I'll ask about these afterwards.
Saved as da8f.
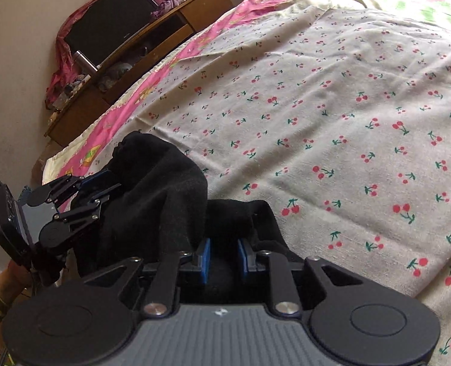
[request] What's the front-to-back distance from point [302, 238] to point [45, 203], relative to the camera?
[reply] Approximately 0.093 m
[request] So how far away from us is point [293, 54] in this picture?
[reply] Approximately 0.288 m
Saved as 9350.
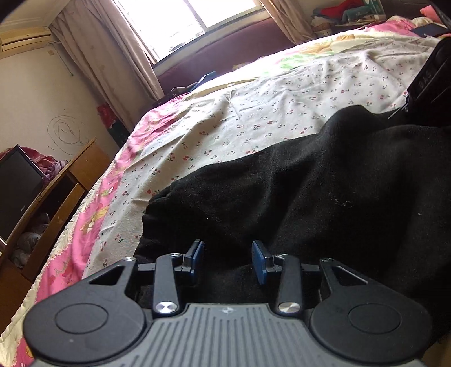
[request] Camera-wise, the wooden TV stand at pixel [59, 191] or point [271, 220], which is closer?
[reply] Point [271, 220]
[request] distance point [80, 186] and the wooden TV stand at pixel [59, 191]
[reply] Approximately 0.142 m
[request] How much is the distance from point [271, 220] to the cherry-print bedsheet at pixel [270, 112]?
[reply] Approximately 0.269 m
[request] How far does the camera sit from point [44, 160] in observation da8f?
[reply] Approximately 1.239 m
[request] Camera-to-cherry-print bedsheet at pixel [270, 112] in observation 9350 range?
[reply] Approximately 0.361 m
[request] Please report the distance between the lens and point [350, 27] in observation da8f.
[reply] Approximately 0.260 m
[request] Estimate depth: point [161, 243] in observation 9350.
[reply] Approximately 0.179 m
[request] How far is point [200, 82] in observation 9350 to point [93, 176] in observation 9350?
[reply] Approximately 1.109 m
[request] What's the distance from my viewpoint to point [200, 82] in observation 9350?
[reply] Approximately 1.551 m
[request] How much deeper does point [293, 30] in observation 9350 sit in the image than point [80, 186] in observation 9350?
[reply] Approximately 0.461 m
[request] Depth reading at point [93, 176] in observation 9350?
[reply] Approximately 1.120 m
